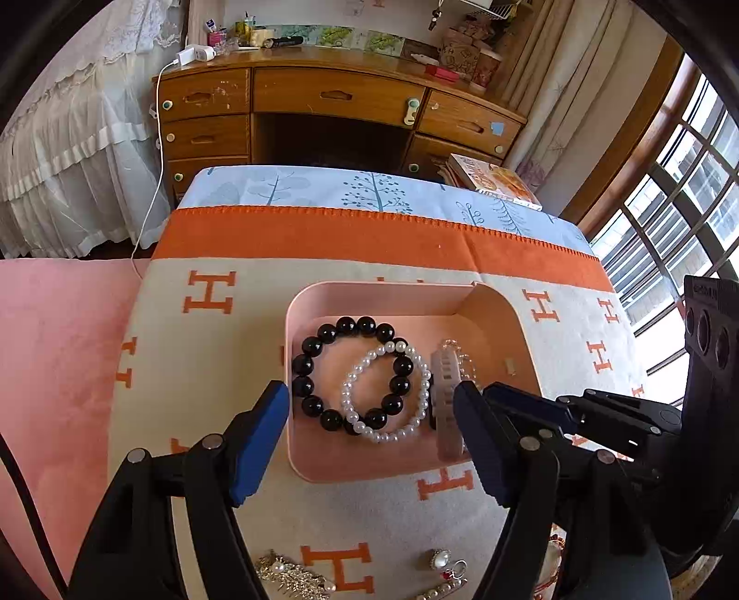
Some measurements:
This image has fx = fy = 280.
(1) Between pixel (483, 230) and pixel (296, 241), which is nearer the lens?
1: pixel (483, 230)
2: pixel (296, 241)
Solution: 2
(2) Between pixel (326, 125) and pixel (230, 331), which is nearer the lens?
1: pixel (230, 331)
2: pixel (326, 125)
Solution: 1
(3) Between pixel (284, 512) and pixel (279, 392), which is nearer the lens?
1: pixel (284, 512)
2: pixel (279, 392)
Solution: 2
